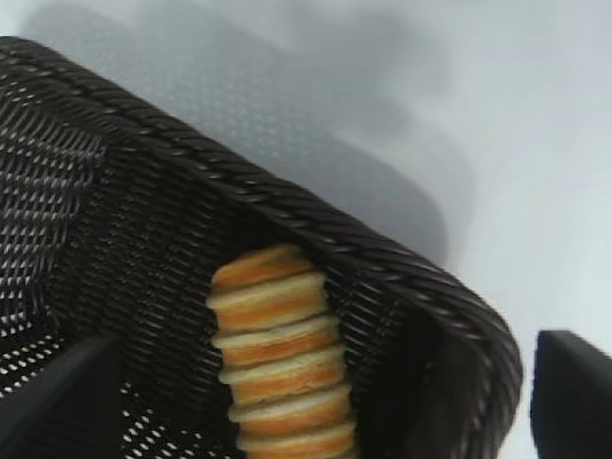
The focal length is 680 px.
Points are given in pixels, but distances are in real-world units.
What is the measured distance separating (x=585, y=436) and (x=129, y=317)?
310 mm

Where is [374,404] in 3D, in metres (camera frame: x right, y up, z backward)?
(0.034, -0.086, -0.340)

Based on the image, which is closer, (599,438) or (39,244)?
(599,438)

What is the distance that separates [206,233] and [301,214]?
0.133 m

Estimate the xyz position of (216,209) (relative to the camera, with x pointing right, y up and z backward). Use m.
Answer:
(-0.048, 0.011, -0.366)

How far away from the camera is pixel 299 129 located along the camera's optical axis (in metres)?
0.369

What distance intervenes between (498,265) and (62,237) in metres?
0.237

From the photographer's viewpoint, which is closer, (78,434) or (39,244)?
(78,434)

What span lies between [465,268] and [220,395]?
14.3 centimetres

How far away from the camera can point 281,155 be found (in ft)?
1.212

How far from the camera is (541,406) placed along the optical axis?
119mm

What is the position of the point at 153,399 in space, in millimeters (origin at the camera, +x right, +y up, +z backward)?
(-81, -90, -369)

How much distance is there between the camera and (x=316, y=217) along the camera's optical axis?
24.7 centimetres

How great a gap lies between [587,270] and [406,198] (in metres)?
0.095

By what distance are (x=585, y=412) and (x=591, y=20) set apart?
28.5 centimetres

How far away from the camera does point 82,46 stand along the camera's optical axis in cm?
39.1

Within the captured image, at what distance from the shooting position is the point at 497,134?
0.349m

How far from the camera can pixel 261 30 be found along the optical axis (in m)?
0.372

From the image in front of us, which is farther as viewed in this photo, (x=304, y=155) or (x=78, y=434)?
(x=304, y=155)

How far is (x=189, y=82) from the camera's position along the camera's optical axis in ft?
1.247

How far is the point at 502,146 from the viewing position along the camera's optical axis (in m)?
0.349
